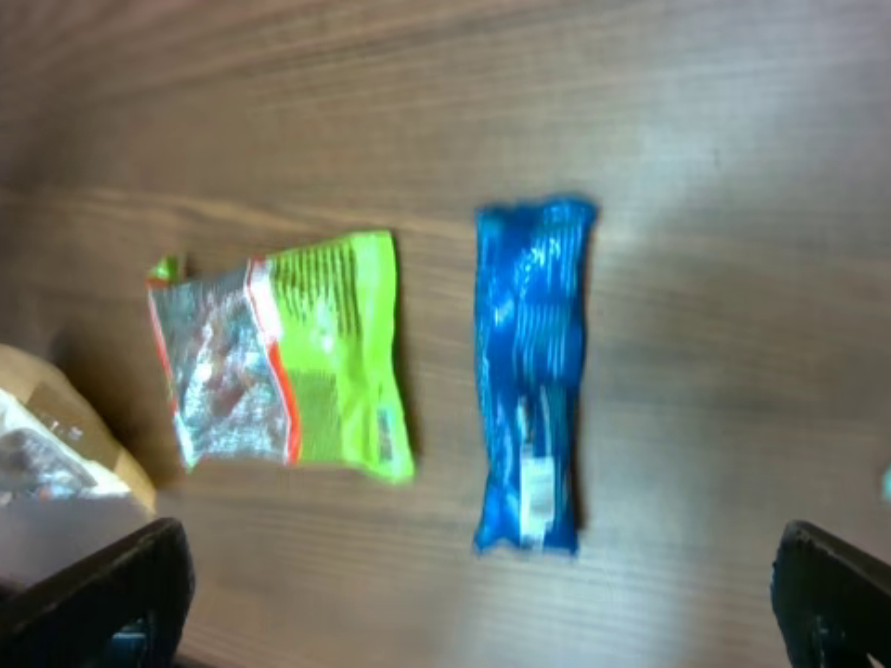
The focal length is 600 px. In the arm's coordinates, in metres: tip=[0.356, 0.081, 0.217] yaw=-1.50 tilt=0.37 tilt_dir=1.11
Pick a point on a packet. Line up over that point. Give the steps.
Packet: at (531, 234)
Going straight down, the gripper lands at: (624, 297)
Gap right in the picture ≈ -0.044 m
Gap up in the picture ≈ 0.031 m
Picture right, in the arm's axes = (cos(yaw), sin(yaw)) = (cos(-1.50), sin(-1.50)) = (0.071, -0.997)
Picture up, in the arm's axes = (-sin(yaw), cos(yaw)) = (0.997, 0.071)
Move = gap right × picture right + gap up × picture up = -0.044 × (0.071, -0.997) + 0.031 × (0.997, 0.071) = (0.028, 0.046) m
New position = tip + move = (0.356, 0.081) + (0.028, 0.046) = (0.384, 0.127) m
Length of the move = √(0.028² + 0.046²) = 0.054 m
Lined up before moving (within 0.02 m)? 0.054 ≥ 0.02, so no
